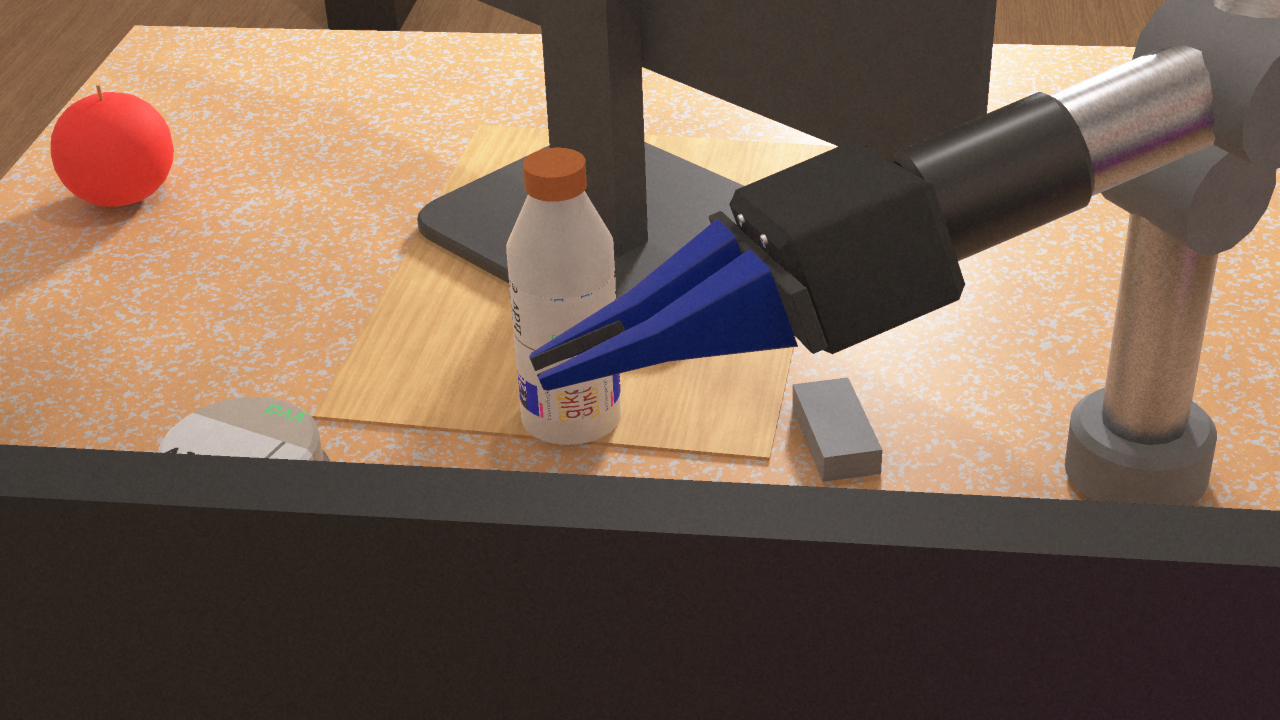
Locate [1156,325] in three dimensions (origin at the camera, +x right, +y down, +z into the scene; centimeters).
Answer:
(23.4, -1.6, 80.1)

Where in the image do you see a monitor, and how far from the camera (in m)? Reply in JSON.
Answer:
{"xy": [742, 60], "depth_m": 0.929}

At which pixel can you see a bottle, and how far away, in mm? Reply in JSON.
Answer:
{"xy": [560, 294], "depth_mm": 855}

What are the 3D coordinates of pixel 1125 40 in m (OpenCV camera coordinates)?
(0.912, -0.600, 3.316)

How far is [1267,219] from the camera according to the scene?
1.07m

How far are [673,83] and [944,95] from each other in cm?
44.0

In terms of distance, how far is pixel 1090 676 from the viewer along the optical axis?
0.42 meters

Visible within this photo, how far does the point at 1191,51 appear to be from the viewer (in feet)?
2.11

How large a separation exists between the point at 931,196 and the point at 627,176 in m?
0.43

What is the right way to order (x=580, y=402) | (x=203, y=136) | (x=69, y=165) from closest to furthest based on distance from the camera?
(x=580, y=402) < (x=69, y=165) < (x=203, y=136)

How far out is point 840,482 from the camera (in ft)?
2.88

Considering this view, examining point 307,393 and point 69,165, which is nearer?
point 307,393

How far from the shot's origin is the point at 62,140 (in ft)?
3.59

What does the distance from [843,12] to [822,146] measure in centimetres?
30.4

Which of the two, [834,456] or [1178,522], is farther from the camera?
[834,456]

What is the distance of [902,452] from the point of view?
896 millimetres

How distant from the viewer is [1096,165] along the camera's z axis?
0.64 m

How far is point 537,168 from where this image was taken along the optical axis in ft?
2.75

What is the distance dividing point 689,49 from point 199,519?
0.58 meters
